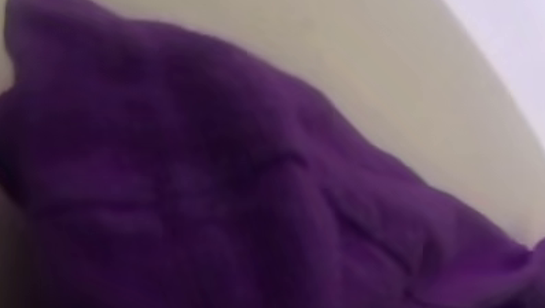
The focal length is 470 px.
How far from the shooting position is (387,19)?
362 millimetres

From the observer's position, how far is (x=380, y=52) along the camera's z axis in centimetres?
33.6

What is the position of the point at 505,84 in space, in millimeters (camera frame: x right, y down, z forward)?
(346, -112, 642)

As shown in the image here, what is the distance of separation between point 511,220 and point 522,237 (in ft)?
0.181

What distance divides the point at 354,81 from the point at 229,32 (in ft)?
0.345

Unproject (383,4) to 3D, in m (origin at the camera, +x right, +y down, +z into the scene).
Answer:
(0.090, -0.123, 0.366)

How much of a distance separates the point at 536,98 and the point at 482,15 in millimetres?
281

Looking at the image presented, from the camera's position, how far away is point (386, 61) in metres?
0.340

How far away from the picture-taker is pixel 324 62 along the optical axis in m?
0.275

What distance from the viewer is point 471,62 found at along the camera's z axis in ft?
1.719

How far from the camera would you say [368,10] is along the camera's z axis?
34.1cm

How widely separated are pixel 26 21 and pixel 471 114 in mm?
445

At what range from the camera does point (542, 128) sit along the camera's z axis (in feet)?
3.037

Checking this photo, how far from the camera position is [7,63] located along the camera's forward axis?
0.420 feet

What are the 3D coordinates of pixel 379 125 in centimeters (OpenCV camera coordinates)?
(7.0, -1.9, 30.6)

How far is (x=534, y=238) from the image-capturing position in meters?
0.604
